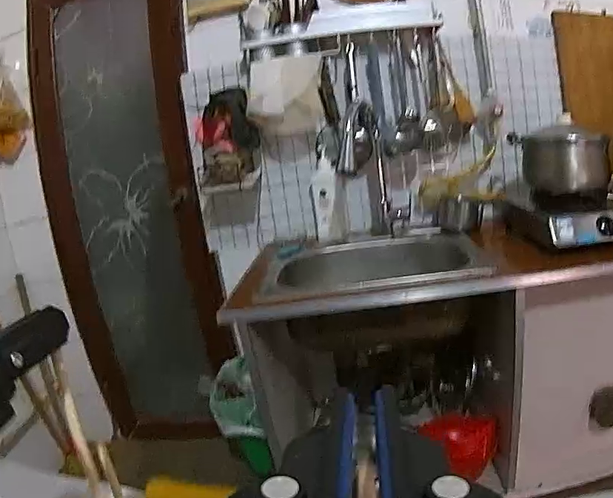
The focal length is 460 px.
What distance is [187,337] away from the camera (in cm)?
161.1

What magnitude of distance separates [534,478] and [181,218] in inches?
53.00

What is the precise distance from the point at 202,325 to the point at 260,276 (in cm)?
55.8

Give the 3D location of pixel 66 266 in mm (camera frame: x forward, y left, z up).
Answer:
(1581, 926, -53)

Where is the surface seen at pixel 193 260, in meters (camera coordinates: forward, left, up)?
(1.514, 0.382, -0.034)

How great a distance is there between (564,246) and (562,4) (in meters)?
0.910

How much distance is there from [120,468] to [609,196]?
6.319 ft

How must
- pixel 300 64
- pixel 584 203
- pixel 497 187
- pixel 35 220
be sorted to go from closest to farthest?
1. pixel 584 203
2. pixel 300 64
3. pixel 497 187
4. pixel 35 220

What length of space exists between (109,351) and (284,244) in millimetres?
864

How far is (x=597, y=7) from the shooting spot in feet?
3.868

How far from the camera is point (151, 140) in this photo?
1.444 metres

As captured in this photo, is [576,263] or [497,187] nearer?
[576,263]

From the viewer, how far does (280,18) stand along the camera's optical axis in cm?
125.3

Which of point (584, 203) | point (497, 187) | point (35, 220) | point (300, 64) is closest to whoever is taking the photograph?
point (584, 203)

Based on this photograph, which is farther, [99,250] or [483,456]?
[99,250]

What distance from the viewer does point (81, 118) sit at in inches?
57.04

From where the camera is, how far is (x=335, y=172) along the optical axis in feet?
4.422

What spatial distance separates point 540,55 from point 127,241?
1534 mm

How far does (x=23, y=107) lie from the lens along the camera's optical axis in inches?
55.83

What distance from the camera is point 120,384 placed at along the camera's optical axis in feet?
5.545

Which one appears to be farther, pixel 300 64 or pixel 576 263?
pixel 300 64

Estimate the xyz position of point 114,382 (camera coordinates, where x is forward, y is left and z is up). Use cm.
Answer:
(168.9, 79.4, -52.3)

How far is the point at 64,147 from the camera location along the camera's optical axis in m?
1.472
